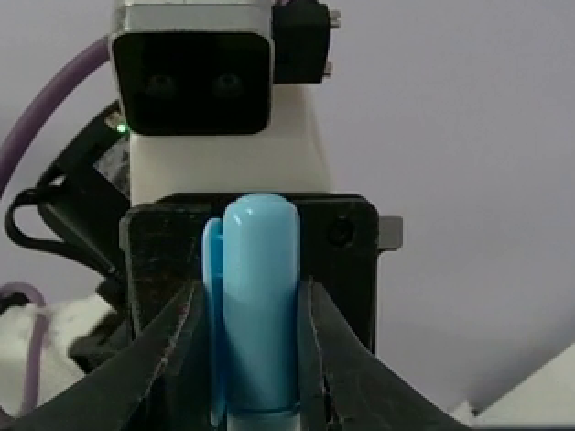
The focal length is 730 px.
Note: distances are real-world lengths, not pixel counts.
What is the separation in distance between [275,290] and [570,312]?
0.639 metres

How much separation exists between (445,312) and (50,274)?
40.1 cm

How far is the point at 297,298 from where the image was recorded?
13.9cm

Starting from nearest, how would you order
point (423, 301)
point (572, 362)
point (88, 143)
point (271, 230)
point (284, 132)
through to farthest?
1. point (271, 230)
2. point (284, 132)
3. point (88, 143)
4. point (572, 362)
5. point (423, 301)

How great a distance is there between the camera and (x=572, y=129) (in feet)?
2.119

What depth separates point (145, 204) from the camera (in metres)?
0.188

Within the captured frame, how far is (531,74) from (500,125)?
0.171 feet

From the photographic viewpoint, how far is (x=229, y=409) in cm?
14.2

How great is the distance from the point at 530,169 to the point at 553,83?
81 mm

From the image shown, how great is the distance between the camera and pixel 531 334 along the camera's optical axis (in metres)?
0.724

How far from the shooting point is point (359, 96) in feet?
2.175

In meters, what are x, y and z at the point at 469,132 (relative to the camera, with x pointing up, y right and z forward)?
(0.075, 0.166, 0.660)

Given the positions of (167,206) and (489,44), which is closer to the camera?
(167,206)

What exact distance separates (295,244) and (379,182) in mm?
555

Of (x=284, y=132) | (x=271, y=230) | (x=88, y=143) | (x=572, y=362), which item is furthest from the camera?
(x=572, y=362)

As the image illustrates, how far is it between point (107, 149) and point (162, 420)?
0.193m

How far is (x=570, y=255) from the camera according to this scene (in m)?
0.689

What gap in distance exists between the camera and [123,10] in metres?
0.189

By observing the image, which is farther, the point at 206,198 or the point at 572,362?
the point at 572,362

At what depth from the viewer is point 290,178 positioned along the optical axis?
20.0cm

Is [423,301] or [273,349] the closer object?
[273,349]

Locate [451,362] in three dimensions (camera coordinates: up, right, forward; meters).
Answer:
(-0.151, 0.169, 0.750)

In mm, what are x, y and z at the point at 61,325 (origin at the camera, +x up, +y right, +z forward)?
(-59, -121, 388)
